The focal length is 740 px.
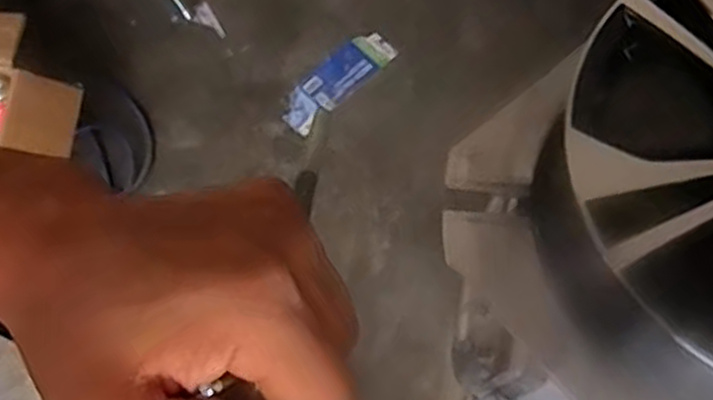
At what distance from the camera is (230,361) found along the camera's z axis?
205 mm

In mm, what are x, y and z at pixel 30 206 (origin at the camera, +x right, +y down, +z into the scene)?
(-105, 2, 239)

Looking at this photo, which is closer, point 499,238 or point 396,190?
point 499,238

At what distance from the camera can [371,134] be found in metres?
1.585

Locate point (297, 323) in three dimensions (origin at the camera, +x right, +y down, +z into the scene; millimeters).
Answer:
(-16, 35, 208)

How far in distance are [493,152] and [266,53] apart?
3.060 ft

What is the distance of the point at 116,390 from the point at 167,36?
156.0 cm

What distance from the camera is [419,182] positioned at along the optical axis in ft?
5.074

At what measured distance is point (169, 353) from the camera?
0.658 feet

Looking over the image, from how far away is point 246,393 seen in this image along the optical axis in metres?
0.220

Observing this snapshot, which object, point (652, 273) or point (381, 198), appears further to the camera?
point (381, 198)

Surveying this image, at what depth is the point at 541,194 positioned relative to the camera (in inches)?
32.68

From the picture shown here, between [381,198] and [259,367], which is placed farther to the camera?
[381,198]

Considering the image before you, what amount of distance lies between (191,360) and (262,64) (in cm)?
149.6

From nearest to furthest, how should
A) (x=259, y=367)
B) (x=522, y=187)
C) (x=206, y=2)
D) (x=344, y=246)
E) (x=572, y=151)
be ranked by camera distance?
(x=259, y=367)
(x=572, y=151)
(x=522, y=187)
(x=344, y=246)
(x=206, y=2)

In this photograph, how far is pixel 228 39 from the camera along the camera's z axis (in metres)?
1.635

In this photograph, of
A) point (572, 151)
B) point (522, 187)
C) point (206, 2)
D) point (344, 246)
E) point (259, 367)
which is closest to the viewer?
point (259, 367)

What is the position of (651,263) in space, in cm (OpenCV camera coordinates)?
(33.7, 7.3, 85.0)

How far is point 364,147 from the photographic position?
1574mm

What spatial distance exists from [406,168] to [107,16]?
0.796m

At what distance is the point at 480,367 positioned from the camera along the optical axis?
1076mm

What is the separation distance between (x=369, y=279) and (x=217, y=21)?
26.23 inches

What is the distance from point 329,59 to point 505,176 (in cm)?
88.8
